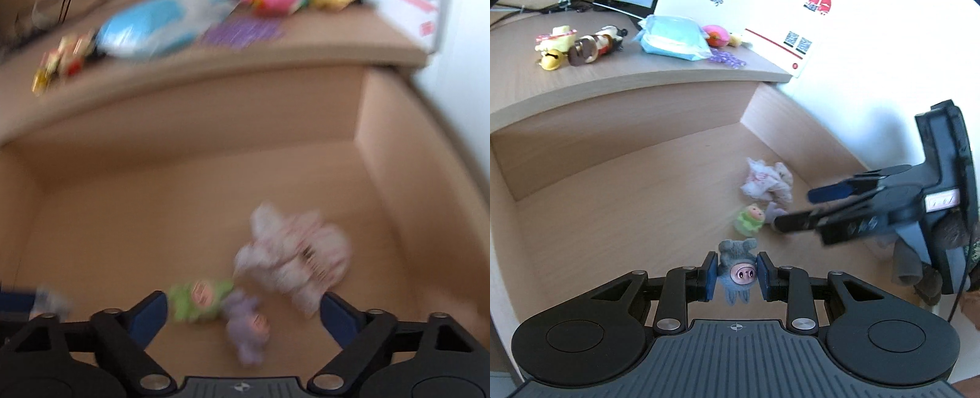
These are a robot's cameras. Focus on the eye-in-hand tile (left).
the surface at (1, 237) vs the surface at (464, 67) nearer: The surface at (464, 67)
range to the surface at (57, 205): 29 cm
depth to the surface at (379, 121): 23 cm
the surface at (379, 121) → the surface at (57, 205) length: 34 cm
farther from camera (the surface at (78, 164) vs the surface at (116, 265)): The surface at (78, 164)
